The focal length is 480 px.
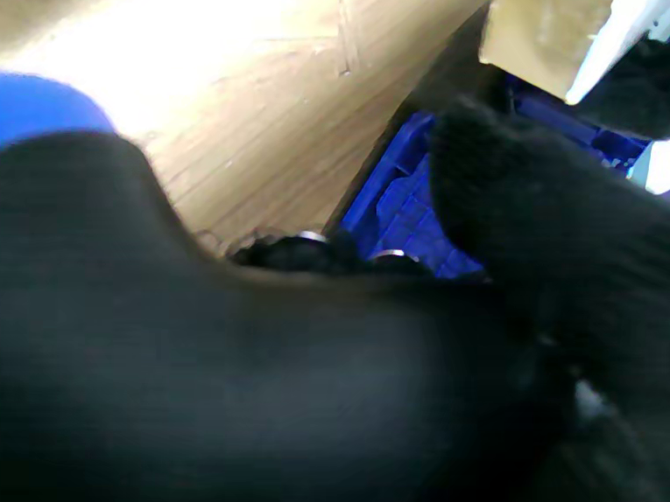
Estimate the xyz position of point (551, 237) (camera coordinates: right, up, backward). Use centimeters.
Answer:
(2.8, 0.2, -6.2)

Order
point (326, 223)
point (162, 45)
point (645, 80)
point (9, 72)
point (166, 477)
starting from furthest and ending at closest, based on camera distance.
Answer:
point (326, 223), point (645, 80), point (162, 45), point (9, 72), point (166, 477)

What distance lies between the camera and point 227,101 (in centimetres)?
20.6

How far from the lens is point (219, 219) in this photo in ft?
0.84

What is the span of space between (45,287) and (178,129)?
0.15 m

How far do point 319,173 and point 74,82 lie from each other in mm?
170

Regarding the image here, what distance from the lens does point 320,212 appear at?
0.34m

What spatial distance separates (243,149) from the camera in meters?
0.23

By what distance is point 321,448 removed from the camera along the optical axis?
53 mm

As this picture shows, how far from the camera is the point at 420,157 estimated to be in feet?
1.10

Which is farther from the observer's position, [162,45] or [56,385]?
[162,45]

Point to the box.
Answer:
(565, 7)

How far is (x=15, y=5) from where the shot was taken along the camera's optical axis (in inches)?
4.97

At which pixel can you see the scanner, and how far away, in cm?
(40, 322), 5.3 cm

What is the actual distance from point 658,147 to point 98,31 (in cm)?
73.3

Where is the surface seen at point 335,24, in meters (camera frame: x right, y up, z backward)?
(0.000, 0.109, -0.227)

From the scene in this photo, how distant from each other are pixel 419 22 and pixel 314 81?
0.09 metres

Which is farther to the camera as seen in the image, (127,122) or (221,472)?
(127,122)

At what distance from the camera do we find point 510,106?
44.7 cm
